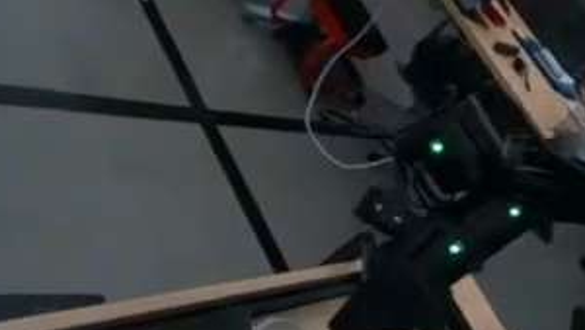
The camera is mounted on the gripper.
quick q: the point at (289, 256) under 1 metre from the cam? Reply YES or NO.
NO
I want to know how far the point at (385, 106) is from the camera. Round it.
about 3.2 metres
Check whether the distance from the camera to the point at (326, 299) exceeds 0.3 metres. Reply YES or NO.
YES
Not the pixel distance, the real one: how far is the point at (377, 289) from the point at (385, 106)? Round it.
about 2.8 metres
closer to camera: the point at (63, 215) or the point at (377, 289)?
the point at (377, 289)
